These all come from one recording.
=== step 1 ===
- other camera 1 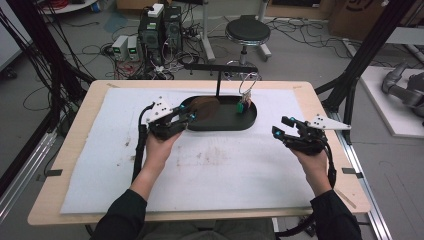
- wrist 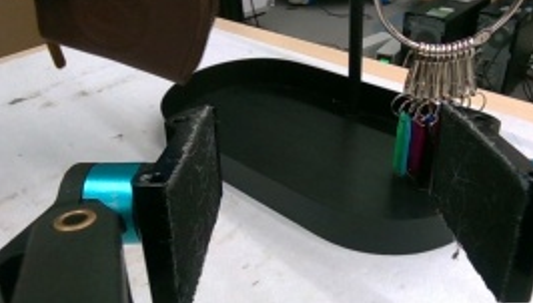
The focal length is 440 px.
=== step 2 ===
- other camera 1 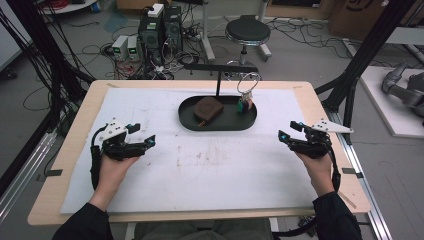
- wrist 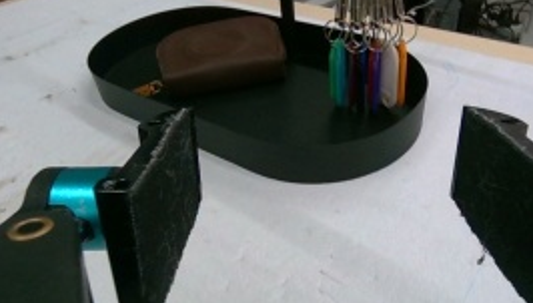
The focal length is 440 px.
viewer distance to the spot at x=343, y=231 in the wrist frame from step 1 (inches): 11
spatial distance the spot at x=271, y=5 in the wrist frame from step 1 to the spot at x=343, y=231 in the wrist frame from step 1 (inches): 106
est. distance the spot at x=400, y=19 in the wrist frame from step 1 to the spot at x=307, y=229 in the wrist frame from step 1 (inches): 96
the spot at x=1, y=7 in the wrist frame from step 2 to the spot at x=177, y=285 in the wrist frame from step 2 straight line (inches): 23
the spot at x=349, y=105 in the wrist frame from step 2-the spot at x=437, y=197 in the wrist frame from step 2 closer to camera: spot at x=437, y=197 in the wrist frame from step 2
